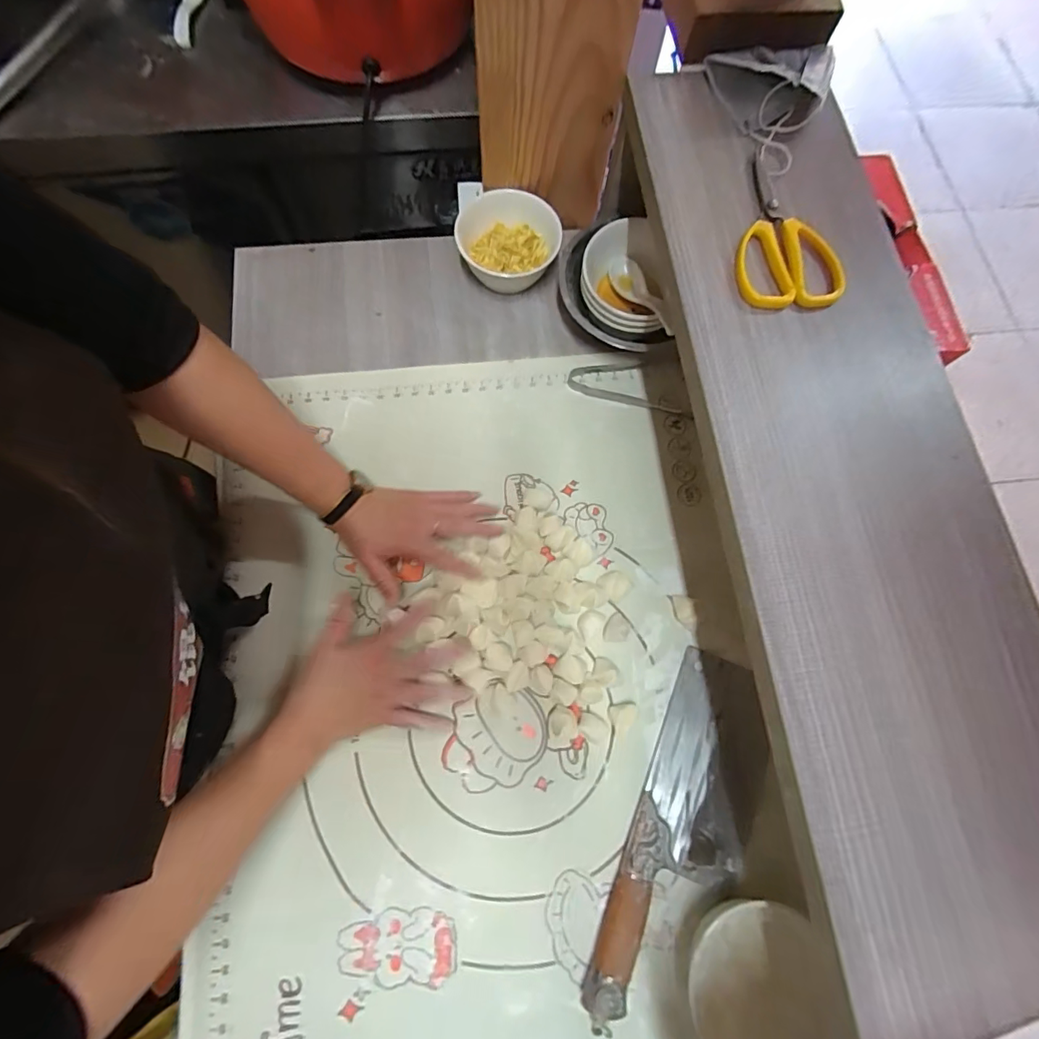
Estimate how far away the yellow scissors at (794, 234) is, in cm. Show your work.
Edge pixels: (753, 155), (844, 294)
Actual size across the view ≈ 14.3 cm
Size in pixels = √((844 - 753)² + (294 - 155)²) = 166 px
Focal length ≈ 480 px
Distance = focal length · actual size / size in pixels = 480 · 14.3 / 166 = 41.3 cm
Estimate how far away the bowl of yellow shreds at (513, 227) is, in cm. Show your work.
Edge pixels: (454, 241), (562, 241)
Actual size across the view ≈ 13.1 cm
Size in pixels = 562 - 454 = 108 px
Distance = focal length · actual size / size in pixels = 480 · 13.1 / 108 = 58.2 cm
